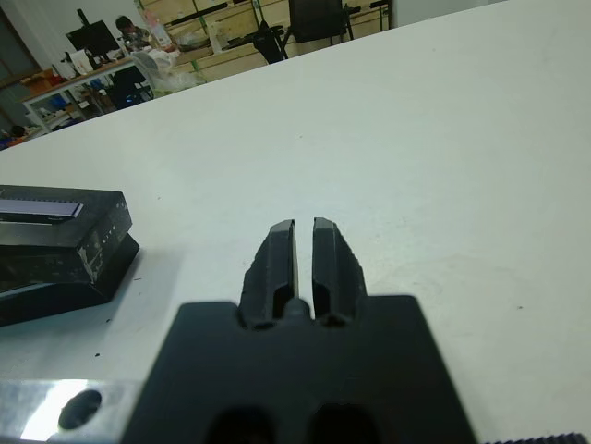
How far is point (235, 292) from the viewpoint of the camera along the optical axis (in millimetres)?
145

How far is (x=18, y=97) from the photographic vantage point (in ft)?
12.48

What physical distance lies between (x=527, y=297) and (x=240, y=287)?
0.420ft

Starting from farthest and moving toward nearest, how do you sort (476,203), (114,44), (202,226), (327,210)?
(114,44) > (202,226) > (327,210) > (476,203)

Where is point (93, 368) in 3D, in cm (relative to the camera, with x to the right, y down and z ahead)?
(-10.3, 6.4, 13.1)

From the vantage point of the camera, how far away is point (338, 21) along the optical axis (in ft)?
7.14

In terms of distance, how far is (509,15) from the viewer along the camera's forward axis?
0.42 m

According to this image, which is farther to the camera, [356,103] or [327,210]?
[356,103]

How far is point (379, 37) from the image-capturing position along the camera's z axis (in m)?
0.52

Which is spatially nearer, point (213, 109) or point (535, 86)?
point (535, 86)

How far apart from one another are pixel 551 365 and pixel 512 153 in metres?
0.14

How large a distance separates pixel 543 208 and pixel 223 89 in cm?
53.6

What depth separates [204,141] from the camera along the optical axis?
0.33 meters

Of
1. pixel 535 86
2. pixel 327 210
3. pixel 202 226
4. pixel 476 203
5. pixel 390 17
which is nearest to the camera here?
pixel 476 203

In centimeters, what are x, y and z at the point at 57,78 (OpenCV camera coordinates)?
(-284.0, -182.3, 304.4)

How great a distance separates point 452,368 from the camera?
0.10 meters

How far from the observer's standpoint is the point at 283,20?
8.241ft

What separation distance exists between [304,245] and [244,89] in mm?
423

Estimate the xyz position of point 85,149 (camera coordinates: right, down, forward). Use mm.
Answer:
(-363, -145, 448)

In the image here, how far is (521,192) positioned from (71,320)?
264mm

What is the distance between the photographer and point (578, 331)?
9.3 centimetres

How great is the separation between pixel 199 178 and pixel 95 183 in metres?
0.16

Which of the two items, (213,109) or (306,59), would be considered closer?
(213,109)
